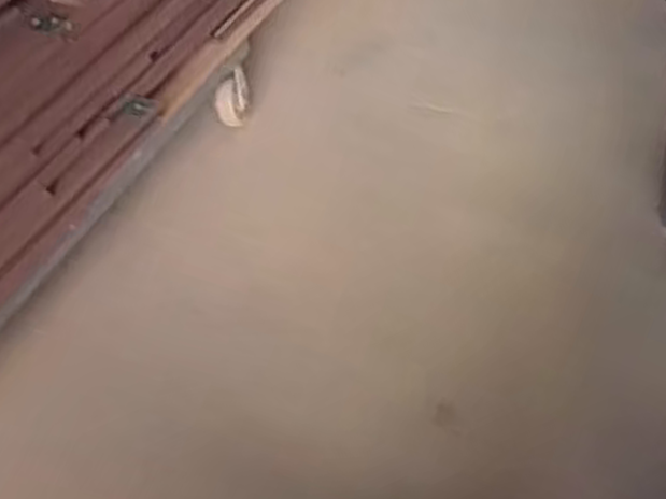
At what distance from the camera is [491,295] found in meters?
2.152

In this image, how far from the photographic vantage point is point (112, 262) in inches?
79.12

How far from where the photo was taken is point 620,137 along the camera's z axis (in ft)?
7.203

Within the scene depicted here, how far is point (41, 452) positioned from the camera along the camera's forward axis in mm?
1728

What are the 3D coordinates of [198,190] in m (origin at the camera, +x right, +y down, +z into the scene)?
(-0.324, -0.141, 2.153)

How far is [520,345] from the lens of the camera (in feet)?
6.784

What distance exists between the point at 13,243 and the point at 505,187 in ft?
3.993

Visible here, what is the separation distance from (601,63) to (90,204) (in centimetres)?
137.0

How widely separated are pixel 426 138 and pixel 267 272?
61.4 centimetres

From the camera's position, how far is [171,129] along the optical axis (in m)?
2.184

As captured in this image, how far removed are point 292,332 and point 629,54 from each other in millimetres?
1187

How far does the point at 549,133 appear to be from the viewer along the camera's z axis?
225.5 centimetres

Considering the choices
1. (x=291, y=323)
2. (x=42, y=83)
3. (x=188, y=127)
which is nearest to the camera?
(x=42, y=83)

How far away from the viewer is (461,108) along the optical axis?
234.7 centimetres

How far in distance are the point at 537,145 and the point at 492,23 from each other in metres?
0.375

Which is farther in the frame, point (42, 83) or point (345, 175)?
point (345, 175)

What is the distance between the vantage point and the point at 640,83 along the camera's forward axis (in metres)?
2.187

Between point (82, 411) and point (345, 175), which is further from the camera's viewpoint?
point (345, 175)

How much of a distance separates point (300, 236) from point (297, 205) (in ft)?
0.283

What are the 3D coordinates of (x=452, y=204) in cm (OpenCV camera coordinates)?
(33.4, -12.2, 225.8)

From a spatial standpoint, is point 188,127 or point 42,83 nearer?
point 42,83

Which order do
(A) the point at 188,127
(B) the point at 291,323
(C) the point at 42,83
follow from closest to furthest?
(C) the point at 42,83 → (B) the point at 291,323 → (A) the point at 188,127

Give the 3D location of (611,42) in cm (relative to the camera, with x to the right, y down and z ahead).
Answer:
(76.8, -56.9, 222.5)
